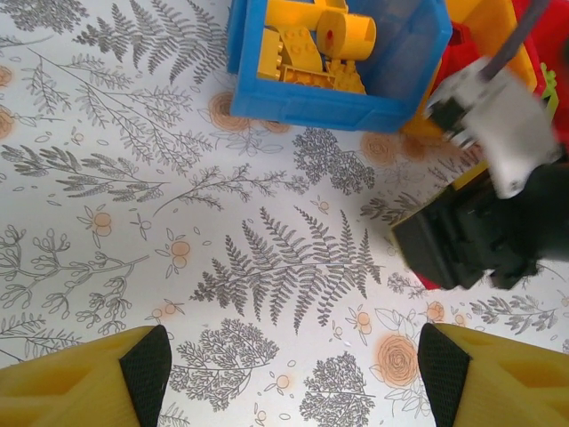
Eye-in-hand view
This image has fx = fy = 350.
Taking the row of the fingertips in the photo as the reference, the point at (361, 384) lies below it.
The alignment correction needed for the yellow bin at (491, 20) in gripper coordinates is 21.7cm to the right and 9.9cm up.
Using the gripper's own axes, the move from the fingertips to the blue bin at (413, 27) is 10.0cm to the right, 8.7cm up and 24.8cm forward.
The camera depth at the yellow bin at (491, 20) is 37.1cm.
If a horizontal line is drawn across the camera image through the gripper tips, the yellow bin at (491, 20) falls above it.
